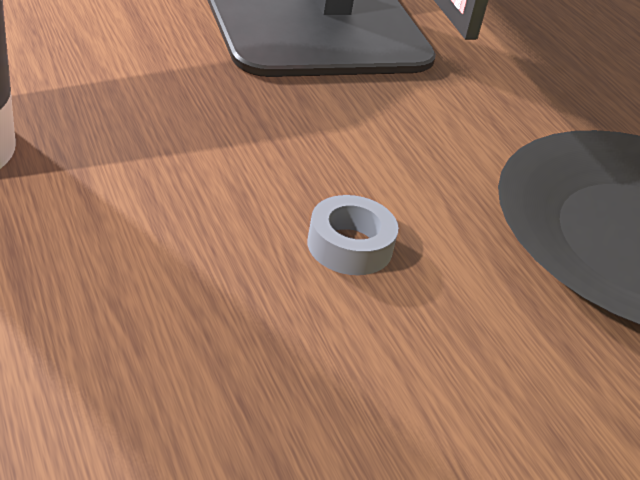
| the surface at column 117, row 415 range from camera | 435 mm. |
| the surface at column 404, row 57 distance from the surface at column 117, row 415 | 408 mm. |
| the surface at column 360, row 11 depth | 782 mm. |
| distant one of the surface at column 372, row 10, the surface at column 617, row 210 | The surface at column 372, row 10. |
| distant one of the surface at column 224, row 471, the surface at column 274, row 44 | The surface at column 274, row 44. |
